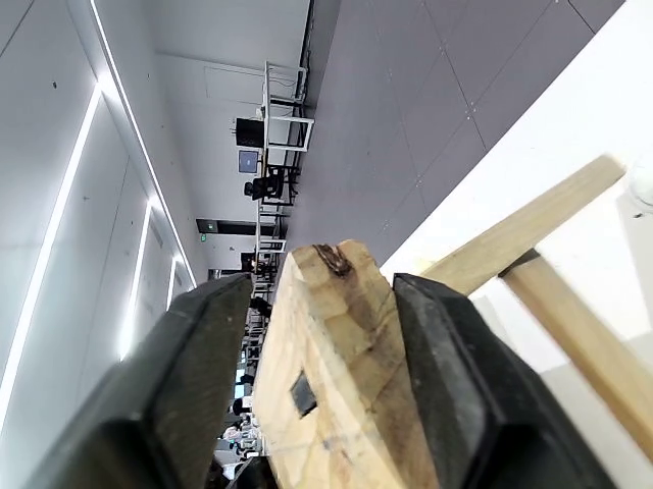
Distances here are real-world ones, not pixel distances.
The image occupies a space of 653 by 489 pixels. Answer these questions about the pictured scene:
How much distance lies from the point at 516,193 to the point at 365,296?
1.012 feet

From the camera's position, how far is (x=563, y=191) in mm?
177

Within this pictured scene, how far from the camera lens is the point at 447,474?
0.211 ft

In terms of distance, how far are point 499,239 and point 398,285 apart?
9.9cm

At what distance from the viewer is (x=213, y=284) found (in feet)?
0.27

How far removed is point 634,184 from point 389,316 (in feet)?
0.82

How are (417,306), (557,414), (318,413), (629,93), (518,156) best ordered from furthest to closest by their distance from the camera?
(518,156) > (629,93) > (318,413) > (417,306) > (557,414)

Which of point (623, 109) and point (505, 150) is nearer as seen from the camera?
point (623, 109)

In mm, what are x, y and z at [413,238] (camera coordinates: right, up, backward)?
(149, 39, -519)

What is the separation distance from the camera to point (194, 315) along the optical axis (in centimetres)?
6.9

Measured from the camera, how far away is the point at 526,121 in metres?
0.32

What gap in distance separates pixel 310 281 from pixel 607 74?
320 millimetres

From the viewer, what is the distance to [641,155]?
222mm

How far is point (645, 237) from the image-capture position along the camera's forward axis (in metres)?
0.22

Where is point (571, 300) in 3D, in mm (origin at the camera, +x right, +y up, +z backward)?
(129, -20, -161)

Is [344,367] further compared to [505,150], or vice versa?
[505,150]

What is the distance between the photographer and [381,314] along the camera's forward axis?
0.10 metres

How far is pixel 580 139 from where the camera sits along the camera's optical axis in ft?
0.88

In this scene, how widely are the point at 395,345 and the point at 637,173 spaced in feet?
0.84

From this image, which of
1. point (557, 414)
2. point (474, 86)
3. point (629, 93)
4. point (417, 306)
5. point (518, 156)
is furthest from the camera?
point (474, 86)

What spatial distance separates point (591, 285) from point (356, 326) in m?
0.27

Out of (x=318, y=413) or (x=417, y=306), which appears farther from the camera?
(x=318, y=413)

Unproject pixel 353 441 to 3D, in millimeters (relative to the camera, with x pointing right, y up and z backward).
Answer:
(8, -48, -83)
